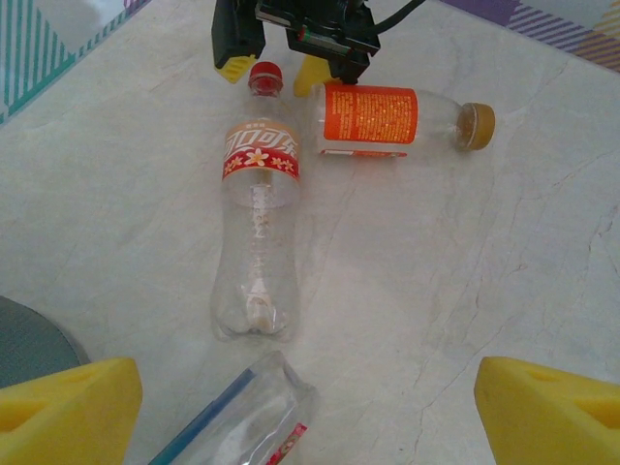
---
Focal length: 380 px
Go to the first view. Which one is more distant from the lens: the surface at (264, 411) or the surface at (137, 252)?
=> the surface at (137, 252)
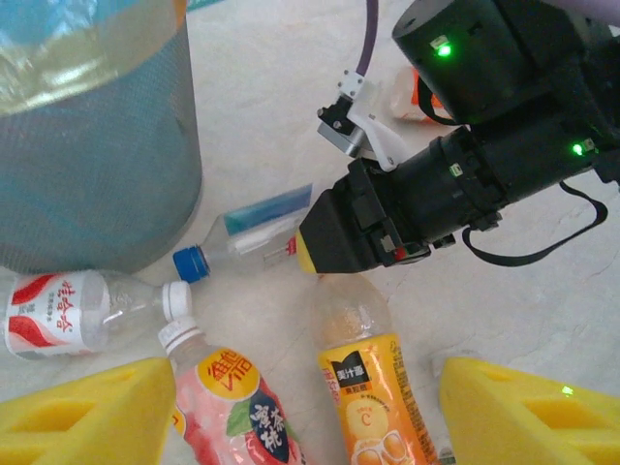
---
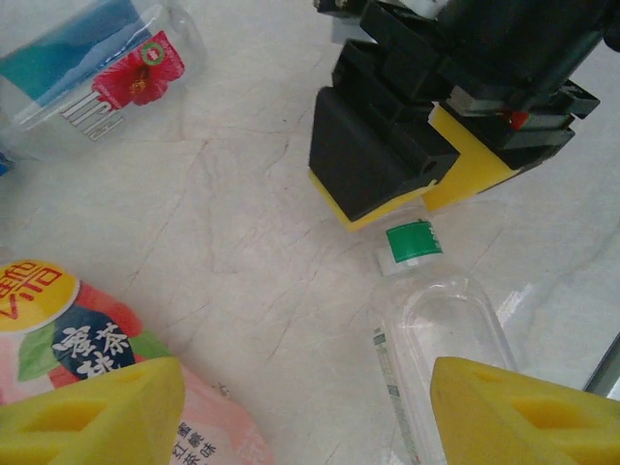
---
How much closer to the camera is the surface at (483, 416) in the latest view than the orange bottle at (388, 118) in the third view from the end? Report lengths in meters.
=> 0.235 m
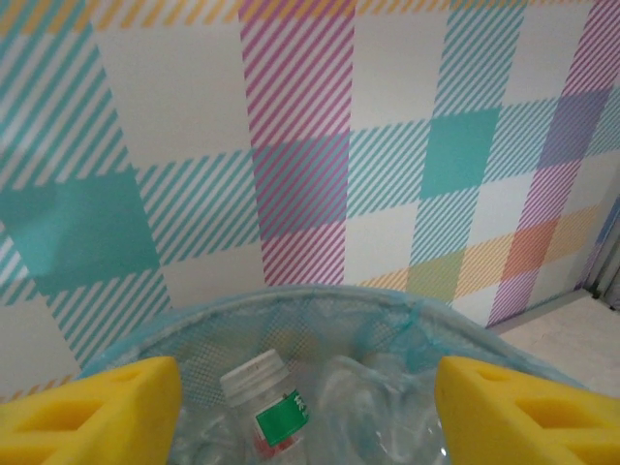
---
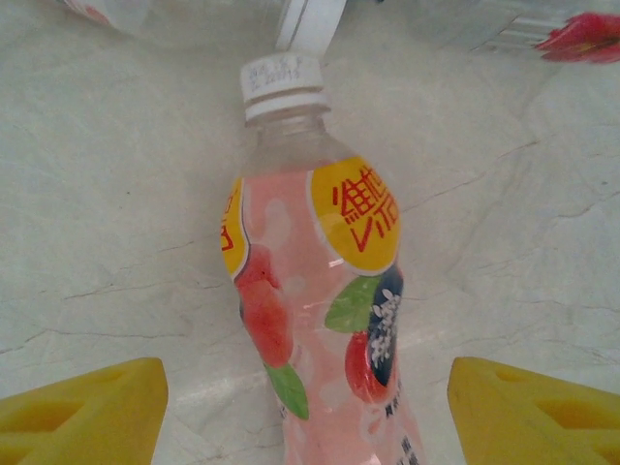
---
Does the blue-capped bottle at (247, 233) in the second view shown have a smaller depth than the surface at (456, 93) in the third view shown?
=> nope
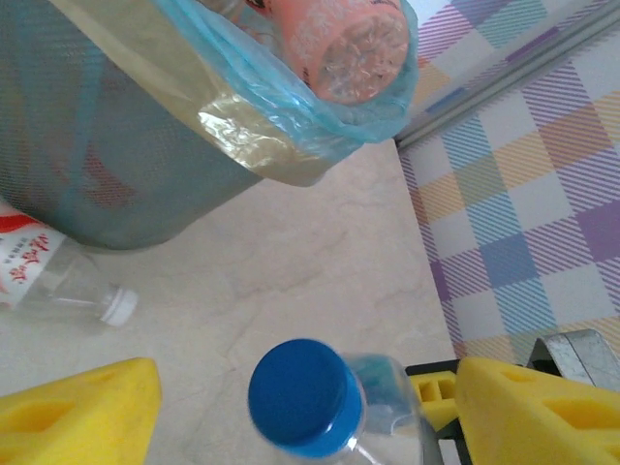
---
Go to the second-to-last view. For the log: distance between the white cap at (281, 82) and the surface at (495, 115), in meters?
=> 0.131 m
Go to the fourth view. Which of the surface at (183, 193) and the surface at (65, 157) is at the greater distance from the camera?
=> the surface at (183, 193)
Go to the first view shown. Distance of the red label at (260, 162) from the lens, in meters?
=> 0.280 m
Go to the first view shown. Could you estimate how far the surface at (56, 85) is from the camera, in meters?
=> 0.389 m
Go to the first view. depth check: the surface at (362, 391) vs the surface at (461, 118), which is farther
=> the surface at (461, 118)
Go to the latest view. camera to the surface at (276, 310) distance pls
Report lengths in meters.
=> 0.468 m
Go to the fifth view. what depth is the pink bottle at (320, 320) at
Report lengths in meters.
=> 0.125 m
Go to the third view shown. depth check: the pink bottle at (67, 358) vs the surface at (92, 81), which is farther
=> the surface at (92, 81)
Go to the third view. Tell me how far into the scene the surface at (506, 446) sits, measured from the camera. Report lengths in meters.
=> 0.061 m
